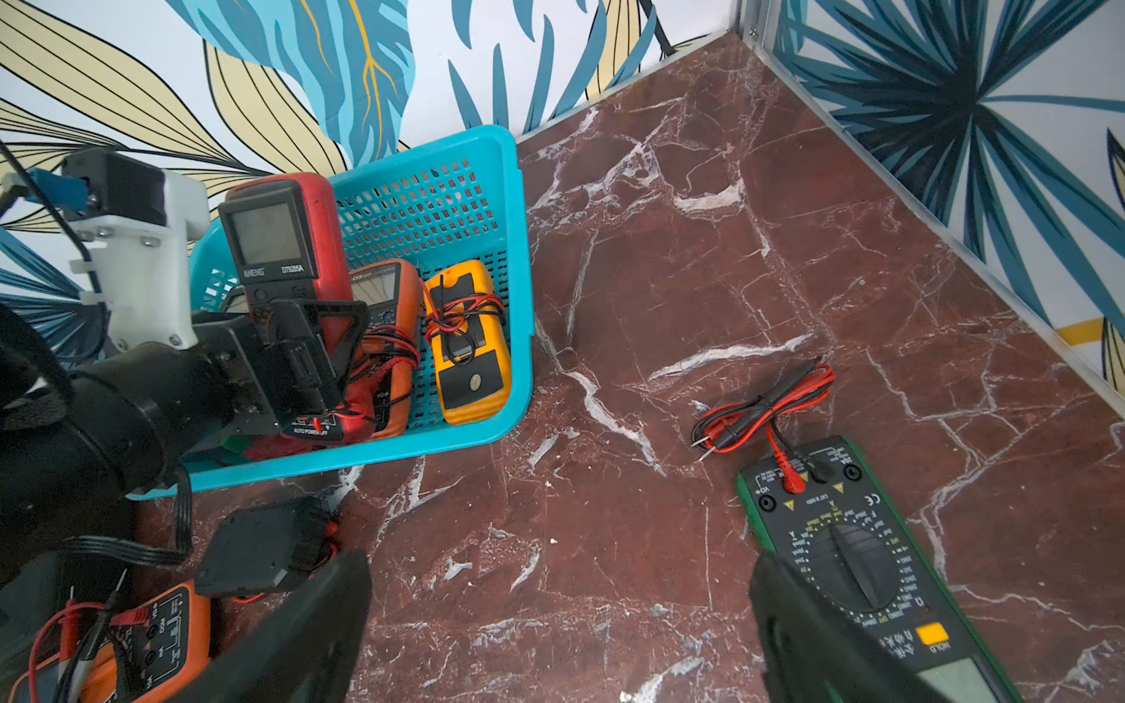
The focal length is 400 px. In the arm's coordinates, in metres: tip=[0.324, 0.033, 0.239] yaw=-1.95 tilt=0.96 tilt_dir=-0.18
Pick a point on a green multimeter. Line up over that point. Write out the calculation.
Green multimeter: pixel (852, 559)
Going straight down, the gripper lands at: (638, 563)
Error right in the image ≈ 0.128 m
Error up in the image ≈ 0.004 m
Image right, in the arm's axes = (cos(yaw), sin(yaw)) = (cos(-1.95), sin(-1.95)) = (-0.370, -0.929)
Image up, in the arm's axes = (-sin(yaw), cos(yaw)) = (0.929, -0.370)
Move = error right × image right + error up × image up = 0.128 × (-0.370, -0.929) + 0.004 × (0.929, -0.370) = (-0.044, -0.120) m
New position = tip + move = (0.324, 0.033) + (-0.044, -0.120) = (0.280, -0.087) m
Length of the move = √((-0.044)² + (-0.120)²) = 0.128 m
Lined up before the move (within 0.02 m)? 0.128 ≥ 0.02, so no
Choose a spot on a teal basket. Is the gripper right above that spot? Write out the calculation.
Teal basket: pixel (437, 201)
Going straight down, the gripper lands at: (638, 563)
Error right in the image ≈ -0.165 m
Error up in the image ≈ 0.301 m
Image right, in the arm's axes = (cos(yaw), sin(yaw)) = (cos(-1.95), sin(-1.95)) = (-0.370, -0.929)
Image up, in the arm's axes = (-sin(yaw), cos(yaw)) = (0.929, -0.370)
Move = error right × image right + error up × image up = -0.165 × (-0.370, -0.929) + 0.301 × (0.929, -0.370) = (0.341, 0.042) m
New position = tip + move = (0.324, 0.033) + (0.341, 0.042) = (0.665, 0.075) m
Length of the move = √(0.341² + 0.042²) = 0.344 m
Lined up (within 0.02 m)? 0.344 ≥ 0.02, so no
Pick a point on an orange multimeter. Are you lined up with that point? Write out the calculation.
Orange multimeter: pixel (389, 306)
Going straight down, the gripper lands at: (638, 563)
Error right in the image ≈ -0.214 m
Error up in the image ≈ 0.205 m
Image right, in the arm's axes = (cos(yaw), sin(yaw)) = (cos(-1.95), sin(-1.95)) = (-0.370, -0.929)
Image up, in the arm's axes = (-sin(yaw), cos(yaw)) = (0.929, -0.370)
Move = error right × image right + error up × image up = -0.214 × (-0.370, -0.929) + 0.205 × (0.929, -0.370) = (0.270, 0.123) m
New position = tip + move = (0.324, 0.033) + (0.270, 0.123) = (0.594, 0.156) m
Length of the move = √(0.270² + 0.123²) = 0.297 m
Lined up (within 0.02 m)? 0.297 ≥ 0.02, so no
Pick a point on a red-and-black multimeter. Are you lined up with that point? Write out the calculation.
Red-and-black multimeter: pixel (272, 237)
Going straight down, the gripper lands at: (638, 563)
Error right in the image ≈ -0.219 m
Error up in the image ≈ 0.187 m
Image right, in the arm's axes = (cos(yaw), sin(yaw)) = (cos(-1.95), sin(-1.95)) = (-0.370, -0.929)
Image up, in the arm's axes = (-sin(yaw), cos(yaw)) = (0.929, -0.370)
Move = error right × image right + error up × image up = -0.219 × (-0.370, -0.929) + 0.187 × (0.929, -0.370) = (0.255, 0.134) m
New position = tip + move = (0.324, 0.033) + (0.255, 0.134) = (0.579, 0.167) m
Length of the move = √(0.255² + 0.134²) = 0.288 m
Lined up (within 0.02 m)? 0.288 ≥ 0.02, so no
